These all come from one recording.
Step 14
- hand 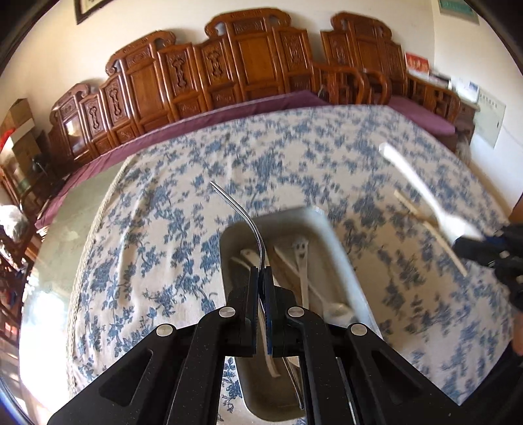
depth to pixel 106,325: 0.208 m
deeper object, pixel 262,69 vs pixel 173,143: pixel 262,69
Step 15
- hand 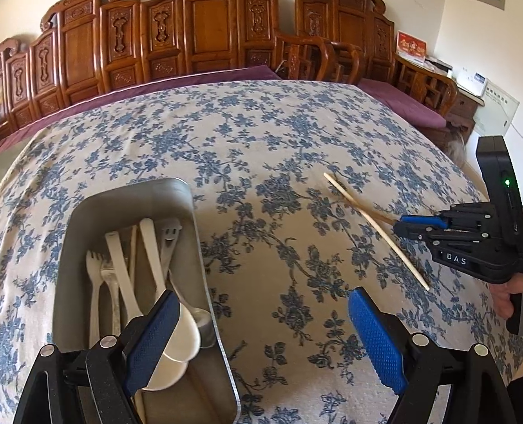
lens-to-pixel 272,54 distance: 1.082 m
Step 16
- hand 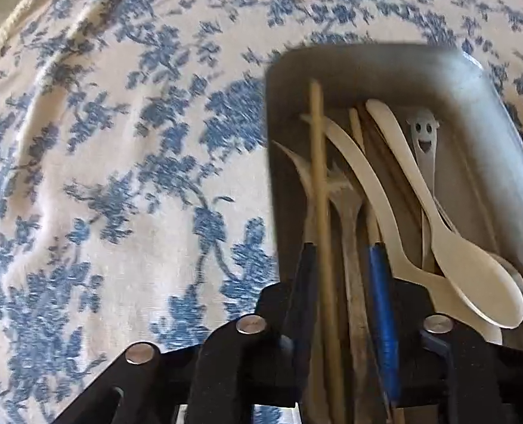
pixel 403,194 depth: 0.190 m
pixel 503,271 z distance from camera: 0.143 m
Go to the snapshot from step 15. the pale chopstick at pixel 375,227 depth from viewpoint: 0.252 m
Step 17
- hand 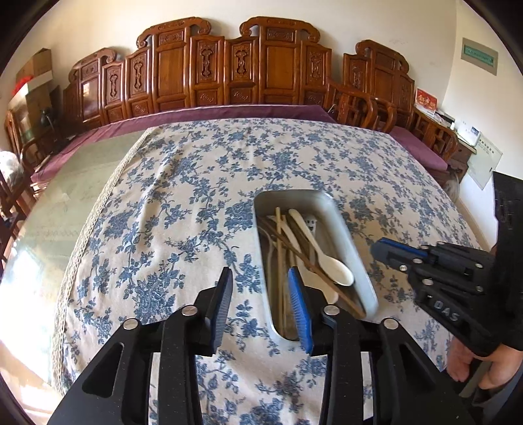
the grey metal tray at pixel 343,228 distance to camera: 0.260 m
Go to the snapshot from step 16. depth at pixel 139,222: 0.205 m
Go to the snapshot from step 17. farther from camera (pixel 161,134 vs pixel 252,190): pixel 161,134
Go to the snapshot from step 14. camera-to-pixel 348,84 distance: 0.707 m
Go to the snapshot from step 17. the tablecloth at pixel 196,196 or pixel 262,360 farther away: the tablecloth at pixel 196,196
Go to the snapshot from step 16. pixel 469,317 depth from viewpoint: 0.139 m
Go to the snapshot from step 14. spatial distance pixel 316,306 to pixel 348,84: 0.953 m
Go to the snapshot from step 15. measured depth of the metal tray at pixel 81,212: 0.183 m
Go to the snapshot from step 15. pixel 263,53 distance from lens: 1.073 m
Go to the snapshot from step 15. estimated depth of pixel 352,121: 0.450 m
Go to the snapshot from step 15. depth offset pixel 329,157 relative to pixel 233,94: -0.167 m
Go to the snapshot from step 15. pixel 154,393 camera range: 0.128 m
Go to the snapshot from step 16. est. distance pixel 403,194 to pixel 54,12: 0.414 m
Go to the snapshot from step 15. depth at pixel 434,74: 0.918 m
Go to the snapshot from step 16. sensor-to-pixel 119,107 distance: 0.246 m
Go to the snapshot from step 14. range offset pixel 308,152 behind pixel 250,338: 0.331 m
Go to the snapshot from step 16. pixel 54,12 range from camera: 0.331 m
